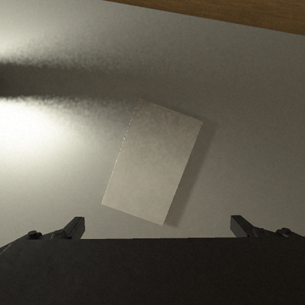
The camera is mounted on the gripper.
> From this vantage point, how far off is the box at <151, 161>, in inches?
The box at <151, 161> sits about 17.4 in away.
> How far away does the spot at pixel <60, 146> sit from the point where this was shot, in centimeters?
Looks like 46.3 cm.
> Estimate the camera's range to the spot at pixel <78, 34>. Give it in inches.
I'd estimate 17.2 in.
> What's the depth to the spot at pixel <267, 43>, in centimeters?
43.9 cm or so.
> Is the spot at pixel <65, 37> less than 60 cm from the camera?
Yes
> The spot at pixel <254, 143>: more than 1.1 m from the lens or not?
No
